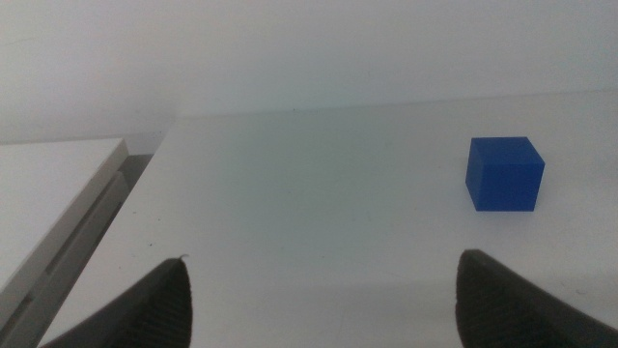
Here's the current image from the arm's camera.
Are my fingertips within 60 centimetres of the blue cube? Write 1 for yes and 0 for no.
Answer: 1
